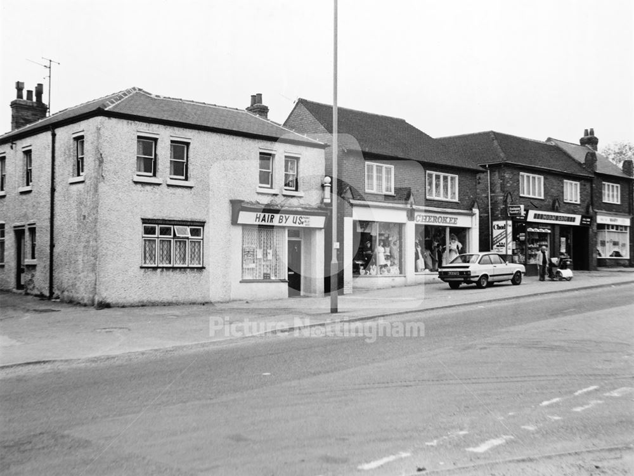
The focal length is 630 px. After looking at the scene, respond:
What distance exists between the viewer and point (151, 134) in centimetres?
2095

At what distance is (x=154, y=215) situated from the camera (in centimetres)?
2086

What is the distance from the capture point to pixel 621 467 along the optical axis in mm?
5312

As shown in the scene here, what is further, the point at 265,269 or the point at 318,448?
the point at 265,269

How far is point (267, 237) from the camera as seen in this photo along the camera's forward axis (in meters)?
23.9

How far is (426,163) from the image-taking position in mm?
30625

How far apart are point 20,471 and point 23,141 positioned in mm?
21071

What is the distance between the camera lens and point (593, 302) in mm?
19688

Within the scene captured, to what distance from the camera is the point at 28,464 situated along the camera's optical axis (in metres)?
5.38

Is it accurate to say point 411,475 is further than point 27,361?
No

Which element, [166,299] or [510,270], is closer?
[166,299]

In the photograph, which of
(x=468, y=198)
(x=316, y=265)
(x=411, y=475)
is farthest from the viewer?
(x=468, y=198)

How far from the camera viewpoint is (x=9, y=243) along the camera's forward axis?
2411 centimetres

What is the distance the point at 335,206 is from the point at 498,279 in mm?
12099

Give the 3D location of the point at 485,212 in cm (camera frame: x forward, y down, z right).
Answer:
(3666, -151, 977)

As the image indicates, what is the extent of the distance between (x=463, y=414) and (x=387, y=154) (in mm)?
22464

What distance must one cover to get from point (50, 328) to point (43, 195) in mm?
8598

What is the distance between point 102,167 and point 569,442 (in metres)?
17.0

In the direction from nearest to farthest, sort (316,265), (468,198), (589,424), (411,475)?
(411,475) < (589,424) < (316,265) < (468,198)

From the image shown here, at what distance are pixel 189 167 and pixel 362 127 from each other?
11.5m

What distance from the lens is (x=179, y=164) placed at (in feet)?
71.0

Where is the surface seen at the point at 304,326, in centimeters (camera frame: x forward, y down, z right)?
(1541, 217, -32)

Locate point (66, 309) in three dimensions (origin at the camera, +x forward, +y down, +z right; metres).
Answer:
(19.17, 2.18, -7.61)
